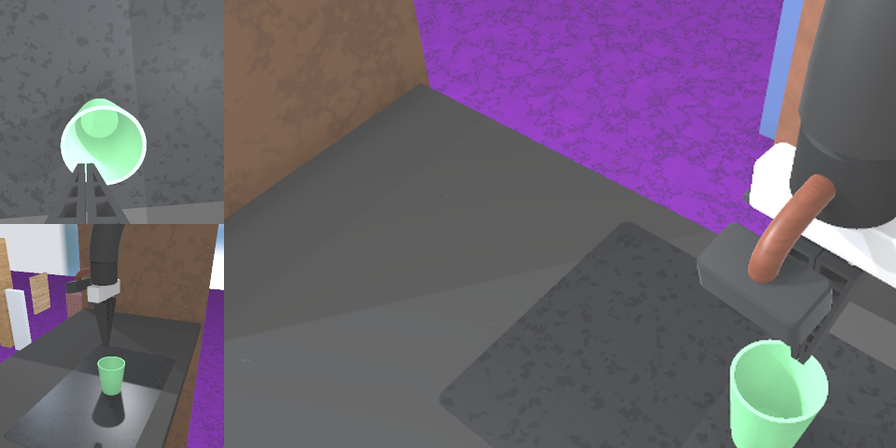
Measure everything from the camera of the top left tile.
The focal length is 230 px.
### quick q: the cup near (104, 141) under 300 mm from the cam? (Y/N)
Y

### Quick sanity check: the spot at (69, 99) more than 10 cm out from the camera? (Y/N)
Y

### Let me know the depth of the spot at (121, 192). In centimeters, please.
around 27.8 cm

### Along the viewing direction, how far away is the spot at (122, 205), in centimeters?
around 28.2 cm

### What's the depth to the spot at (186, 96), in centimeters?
around 25.5 cm

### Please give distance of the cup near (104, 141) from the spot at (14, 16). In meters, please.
around 0.156 m

